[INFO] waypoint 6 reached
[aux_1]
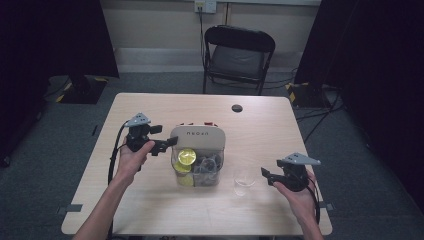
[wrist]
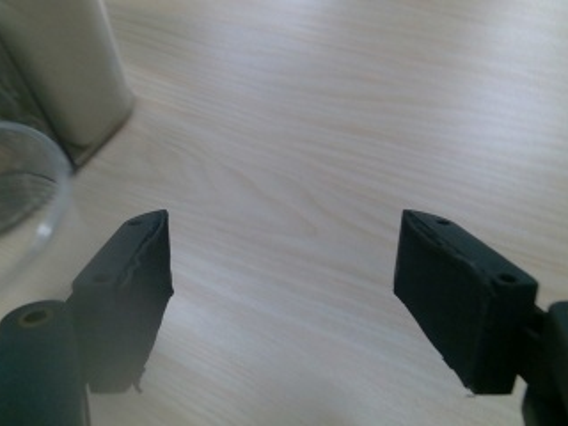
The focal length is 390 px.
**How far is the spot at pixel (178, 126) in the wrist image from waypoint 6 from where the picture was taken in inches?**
9.7

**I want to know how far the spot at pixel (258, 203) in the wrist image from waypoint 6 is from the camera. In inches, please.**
8.6

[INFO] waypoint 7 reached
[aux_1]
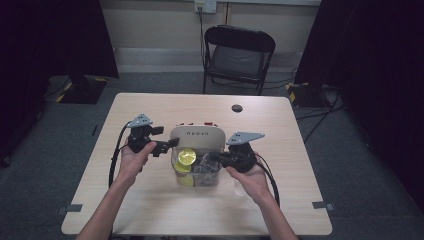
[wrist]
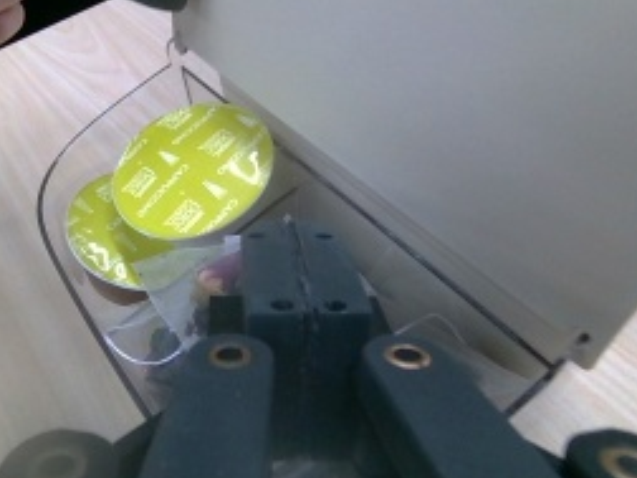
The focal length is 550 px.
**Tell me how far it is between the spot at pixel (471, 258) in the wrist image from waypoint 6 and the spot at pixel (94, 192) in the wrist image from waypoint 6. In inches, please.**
8.2

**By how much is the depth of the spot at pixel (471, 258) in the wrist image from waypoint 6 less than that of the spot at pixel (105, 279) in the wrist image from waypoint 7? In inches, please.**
3.7

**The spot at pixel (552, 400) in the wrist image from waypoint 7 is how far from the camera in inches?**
9.6

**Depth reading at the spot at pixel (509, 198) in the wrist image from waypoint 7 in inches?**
4.5

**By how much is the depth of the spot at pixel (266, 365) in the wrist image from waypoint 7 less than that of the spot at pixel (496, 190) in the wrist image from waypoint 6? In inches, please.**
6.0

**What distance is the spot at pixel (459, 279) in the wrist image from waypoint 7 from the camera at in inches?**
5.4

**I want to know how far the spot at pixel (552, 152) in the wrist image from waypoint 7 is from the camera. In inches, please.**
4.0

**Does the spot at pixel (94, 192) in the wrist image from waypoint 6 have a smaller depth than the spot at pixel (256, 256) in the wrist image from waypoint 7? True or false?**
false

